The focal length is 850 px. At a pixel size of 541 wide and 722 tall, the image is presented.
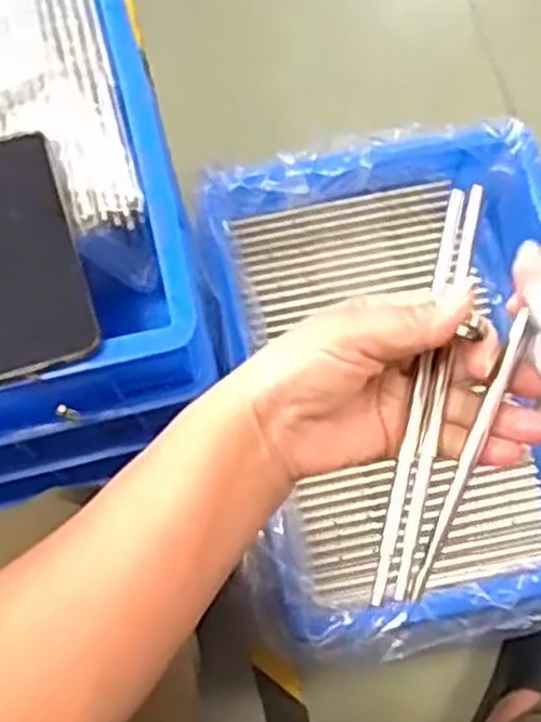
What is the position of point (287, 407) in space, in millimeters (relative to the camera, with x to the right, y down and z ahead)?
(8, 21, 382)

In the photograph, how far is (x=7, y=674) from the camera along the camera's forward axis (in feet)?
1.076

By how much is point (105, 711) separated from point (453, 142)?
590 millimetres

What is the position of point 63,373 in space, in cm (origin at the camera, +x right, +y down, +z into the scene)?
(-12.3, 0.8, 50.6)

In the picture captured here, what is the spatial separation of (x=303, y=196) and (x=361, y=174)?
5.5 cm

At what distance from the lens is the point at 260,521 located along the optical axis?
1.283 feet

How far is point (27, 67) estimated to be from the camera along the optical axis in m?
0.575

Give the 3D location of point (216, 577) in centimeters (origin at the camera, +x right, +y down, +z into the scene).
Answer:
(-2.4, 9.9, 38.1)

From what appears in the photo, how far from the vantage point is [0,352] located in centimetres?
51.3

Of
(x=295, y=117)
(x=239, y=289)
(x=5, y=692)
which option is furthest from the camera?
(x=295, y=117)

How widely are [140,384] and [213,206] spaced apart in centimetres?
23.7

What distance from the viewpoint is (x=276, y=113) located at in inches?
41.78

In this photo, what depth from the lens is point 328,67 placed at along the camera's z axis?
1077mm

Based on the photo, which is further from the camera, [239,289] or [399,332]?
[239,289]

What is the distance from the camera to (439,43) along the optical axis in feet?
3.475

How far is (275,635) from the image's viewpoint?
65.5cm

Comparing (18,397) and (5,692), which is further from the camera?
(18,397)

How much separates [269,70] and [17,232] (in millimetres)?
627

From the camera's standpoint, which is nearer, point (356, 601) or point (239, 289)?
point (356, 601)

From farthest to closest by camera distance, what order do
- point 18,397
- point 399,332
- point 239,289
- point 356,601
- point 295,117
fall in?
point 295,117
point 239,289
point 356,601
point 18,397
point 399,332

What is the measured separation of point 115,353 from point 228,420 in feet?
0.482

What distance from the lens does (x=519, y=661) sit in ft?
2.576

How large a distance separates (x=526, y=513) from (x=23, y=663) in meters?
0.480
